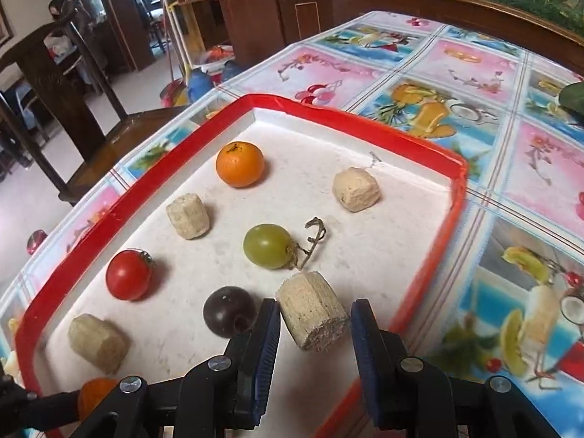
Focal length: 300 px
When you look at this picture and think about how far things are from the camera, which would you say is nearer, the beige cut chunk or the wooden chair?
Answer:
The beige cut chunk.
Before the grasp: does the beige cut chunk fit within a 10 millimeters grip aperture? True or false?
Answer:
False.
The beige cut chunk at (311, 316) from the wooden chair at (70, 113), distance? [millimetres] A rough figure will do.
Answer:
995 millimeters.
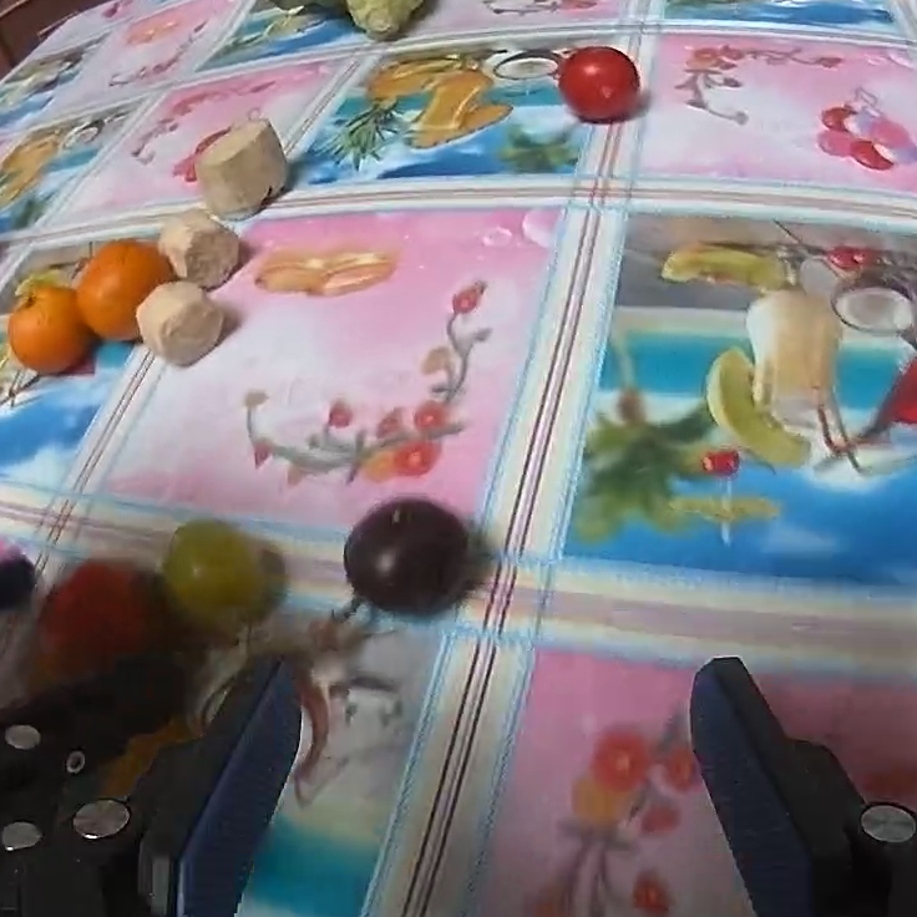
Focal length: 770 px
When you look at this picture and think about how far things are from the camera, which would you say is nearer, the oranges or the plum?
Answer:
The plum.
The oranges at (90, 305) from the green fruit at (214, 570), distance? [millimetres] A rough figure will do.
Answer:
129 millimeters.
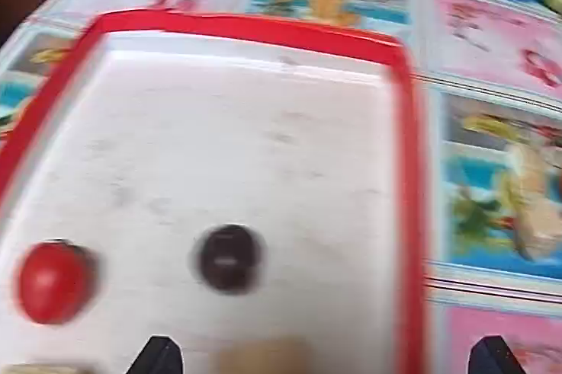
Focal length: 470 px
When you look at this picture and think about how far things are from the camera, which would you say is nearer, the red tomato or the red-rimmed white tray?
Answer:
The red tomato.
The red-rimmed white tray at (411, 182) from the red tomato at (52, 282), distance? [millimetres] A rough figure will do.
Answer:
157 millimeters.
